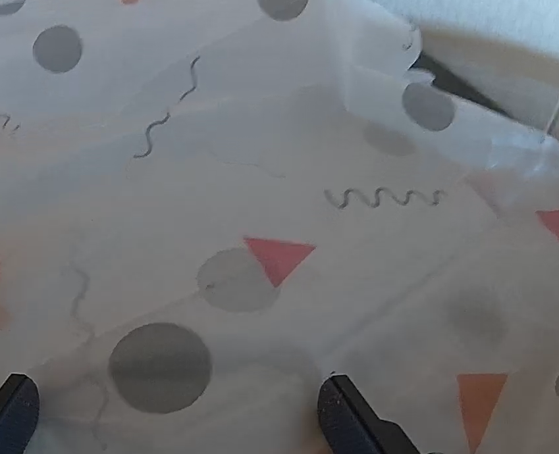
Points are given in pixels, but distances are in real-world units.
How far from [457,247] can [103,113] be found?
188 millimetres

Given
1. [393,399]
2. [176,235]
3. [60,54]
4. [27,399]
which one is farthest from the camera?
[60,54]

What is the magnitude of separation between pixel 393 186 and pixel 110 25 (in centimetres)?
17.5

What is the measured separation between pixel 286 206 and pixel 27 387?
0.120 metres

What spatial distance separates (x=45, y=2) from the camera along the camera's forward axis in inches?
9.78

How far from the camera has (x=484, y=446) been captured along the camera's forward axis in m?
0.111

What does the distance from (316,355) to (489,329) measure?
3.04 inches

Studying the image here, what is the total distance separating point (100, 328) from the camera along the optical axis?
0.381 feet

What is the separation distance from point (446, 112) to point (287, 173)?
0.334 ft

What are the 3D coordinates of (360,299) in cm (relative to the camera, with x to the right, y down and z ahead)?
(3.0, 2.5, 14.4)

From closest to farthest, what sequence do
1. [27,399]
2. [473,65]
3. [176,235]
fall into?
1. [27,399]
2. [176,235]
3. [473,65]

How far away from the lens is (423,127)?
0.708 ft

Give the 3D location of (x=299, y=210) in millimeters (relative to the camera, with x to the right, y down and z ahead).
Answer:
(9, -7, 171)

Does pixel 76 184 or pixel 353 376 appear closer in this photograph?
pixel 353 376

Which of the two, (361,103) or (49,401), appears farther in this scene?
(361,103)

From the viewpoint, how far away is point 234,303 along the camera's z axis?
0.436 feet

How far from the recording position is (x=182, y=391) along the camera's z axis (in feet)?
0.354

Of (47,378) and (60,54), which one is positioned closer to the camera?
(47,378)

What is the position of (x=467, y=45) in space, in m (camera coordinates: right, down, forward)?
(0.207, -0.189, 0.364)

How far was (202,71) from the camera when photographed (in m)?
0.217

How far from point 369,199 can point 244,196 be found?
5.8 centimetres

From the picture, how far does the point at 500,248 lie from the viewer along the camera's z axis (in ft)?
0.590

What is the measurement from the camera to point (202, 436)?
0.100 meters
